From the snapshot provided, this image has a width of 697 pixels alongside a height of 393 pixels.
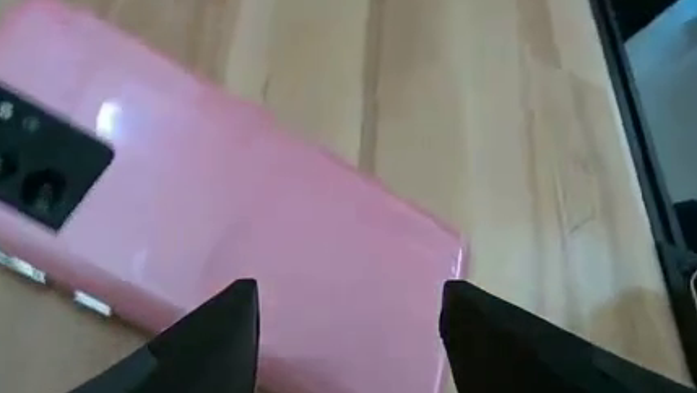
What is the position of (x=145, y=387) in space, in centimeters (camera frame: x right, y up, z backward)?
(-2.4, -2.3, -6.0)

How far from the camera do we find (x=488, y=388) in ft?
0.284

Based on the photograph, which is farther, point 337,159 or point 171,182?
point 337,159

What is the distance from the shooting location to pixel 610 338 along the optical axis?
0.193 m

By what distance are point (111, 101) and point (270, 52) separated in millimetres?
63

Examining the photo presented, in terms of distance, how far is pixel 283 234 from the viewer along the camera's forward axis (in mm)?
142

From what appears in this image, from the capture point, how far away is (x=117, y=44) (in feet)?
0.482

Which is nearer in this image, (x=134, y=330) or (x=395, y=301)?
(x=134, y=330)

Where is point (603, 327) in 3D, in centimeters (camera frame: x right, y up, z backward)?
(9.1, -4.7, -19.4)

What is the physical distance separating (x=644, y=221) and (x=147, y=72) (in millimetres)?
210

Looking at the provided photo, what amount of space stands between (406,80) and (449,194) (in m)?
0.050

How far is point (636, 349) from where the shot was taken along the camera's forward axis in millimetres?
197

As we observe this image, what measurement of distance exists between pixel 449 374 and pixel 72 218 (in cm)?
11.0

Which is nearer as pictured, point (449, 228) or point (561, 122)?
point (449, 228)

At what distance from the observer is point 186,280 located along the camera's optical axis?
0.124 m

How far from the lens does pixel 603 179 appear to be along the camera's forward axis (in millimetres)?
238

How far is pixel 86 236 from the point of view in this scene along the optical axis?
0.118 meters

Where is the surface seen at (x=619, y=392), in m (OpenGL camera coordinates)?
(0.032, -0.023, -0.063)

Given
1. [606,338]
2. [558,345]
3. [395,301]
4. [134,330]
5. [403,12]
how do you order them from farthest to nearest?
[403,12], [606,338], [395,301], [134,330], [558,345]

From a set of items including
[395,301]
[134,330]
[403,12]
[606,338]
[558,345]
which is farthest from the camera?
[403,12]

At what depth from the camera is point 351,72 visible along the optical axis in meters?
0.196

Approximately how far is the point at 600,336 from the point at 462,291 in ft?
0.387

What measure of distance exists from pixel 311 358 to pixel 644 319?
143mm
